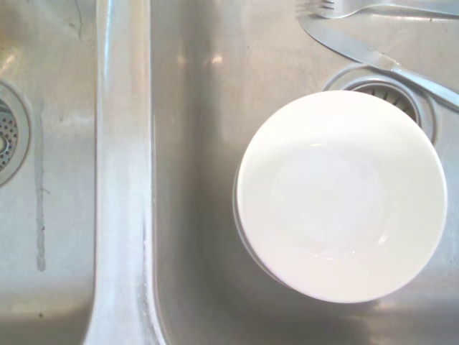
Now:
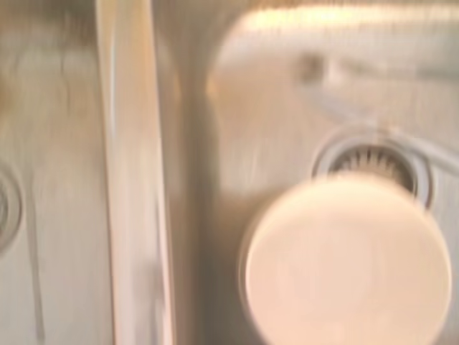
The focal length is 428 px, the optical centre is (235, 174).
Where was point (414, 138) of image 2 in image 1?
[419, 77]
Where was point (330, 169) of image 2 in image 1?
hidden
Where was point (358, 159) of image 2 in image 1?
hidden
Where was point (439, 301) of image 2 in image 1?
[434, 217]
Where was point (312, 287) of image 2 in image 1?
[305, 202]
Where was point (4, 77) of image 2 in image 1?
[20, 11]
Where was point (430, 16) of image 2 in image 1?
out of view
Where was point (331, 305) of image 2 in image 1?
[324, 222]
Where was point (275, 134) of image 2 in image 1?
[278, 71]
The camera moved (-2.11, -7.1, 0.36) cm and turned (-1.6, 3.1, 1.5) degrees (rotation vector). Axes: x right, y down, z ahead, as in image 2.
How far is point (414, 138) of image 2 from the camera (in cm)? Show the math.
Match in image 1: (419, 77)
Lens distortion: small
Without the rotation = (419, 77) rotated by (1.6, -3.1, -1.5) degrees = (391, 62)
Disparity in y = 62 − 138 = -76 px
Pixels from centre = 62 − 174 = -112 px
Depth = (focal length × move down − pixels from centre × move ahead) / disparity = (428 × (-7.1) − (-112) × 0.36) / (-76) = (-3038.8 − (-40.32)) / (-76) = -2998.48 / (-76) = 39.5 cm
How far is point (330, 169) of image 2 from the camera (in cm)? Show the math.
Match in image 1: hidden, so can't triangulate
Estimated depth ≈ 39.5 cm
